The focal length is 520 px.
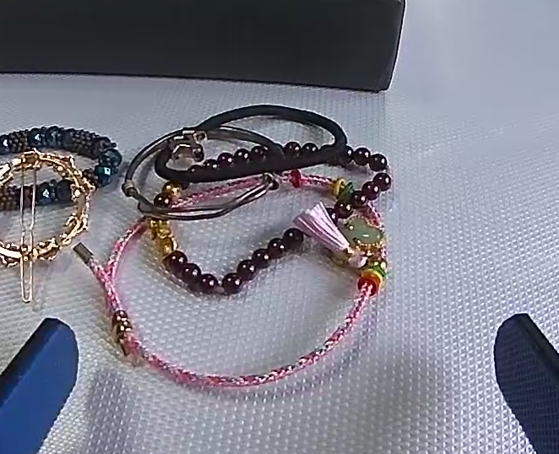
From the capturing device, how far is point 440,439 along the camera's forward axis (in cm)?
11.6

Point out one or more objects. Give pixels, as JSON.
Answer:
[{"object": "pink cord bracelet", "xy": [254, 371]}, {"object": "dark red bead bracelet", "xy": [254, 266]}]

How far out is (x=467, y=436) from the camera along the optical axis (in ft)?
0.380

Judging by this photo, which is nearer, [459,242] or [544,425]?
[544,425]

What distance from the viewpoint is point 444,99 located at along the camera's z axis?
0.194m

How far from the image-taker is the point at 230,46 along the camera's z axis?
7.21 inches

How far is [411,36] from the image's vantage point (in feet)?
0.723

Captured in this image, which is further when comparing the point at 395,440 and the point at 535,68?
the point at 535,68

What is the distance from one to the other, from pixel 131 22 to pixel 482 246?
0.146 meters

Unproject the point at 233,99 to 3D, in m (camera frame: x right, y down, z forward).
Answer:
(-0.017, -0.048, 0.191)

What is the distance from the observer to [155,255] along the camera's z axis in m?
0.148

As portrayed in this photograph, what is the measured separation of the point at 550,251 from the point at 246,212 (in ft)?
0.320

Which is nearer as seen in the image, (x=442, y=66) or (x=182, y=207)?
(x=182, y=207)

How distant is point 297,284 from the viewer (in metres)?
0.143

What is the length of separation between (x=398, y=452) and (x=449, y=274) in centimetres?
5.5

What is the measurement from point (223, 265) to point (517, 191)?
0.333ft

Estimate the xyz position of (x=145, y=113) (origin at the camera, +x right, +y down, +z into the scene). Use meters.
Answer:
(-0.050, -0.042, 0.185)

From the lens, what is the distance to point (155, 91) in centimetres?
19.4
